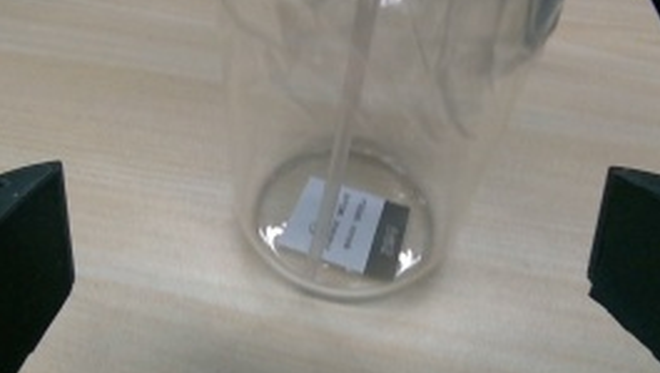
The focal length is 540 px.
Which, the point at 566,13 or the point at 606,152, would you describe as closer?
the point at 606,152

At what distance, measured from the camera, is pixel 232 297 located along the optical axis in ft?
0.441

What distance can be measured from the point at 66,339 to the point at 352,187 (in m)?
0.077

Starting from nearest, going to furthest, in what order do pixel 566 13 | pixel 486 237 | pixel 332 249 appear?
1. pixel 332 249
2. pixel 486 237
3. pixel 566 13

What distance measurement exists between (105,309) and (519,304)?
0.101 metres

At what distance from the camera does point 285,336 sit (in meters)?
0.130

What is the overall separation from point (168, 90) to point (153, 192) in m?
0.044

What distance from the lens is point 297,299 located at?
136 millimetres

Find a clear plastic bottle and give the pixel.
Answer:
(374,33)

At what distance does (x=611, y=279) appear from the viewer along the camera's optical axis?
0.292ft

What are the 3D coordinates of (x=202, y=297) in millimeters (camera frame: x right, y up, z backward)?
(-32, -27, -134)

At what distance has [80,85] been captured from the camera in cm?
17.9

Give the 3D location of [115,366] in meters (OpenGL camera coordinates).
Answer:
(-0.048, -0.041, -0.121)

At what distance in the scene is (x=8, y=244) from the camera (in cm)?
6.7

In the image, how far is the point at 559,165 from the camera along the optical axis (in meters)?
0.172

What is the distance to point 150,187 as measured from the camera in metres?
0.154

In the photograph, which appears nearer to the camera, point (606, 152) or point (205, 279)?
point (205, 279)

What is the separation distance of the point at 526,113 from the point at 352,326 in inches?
3.92
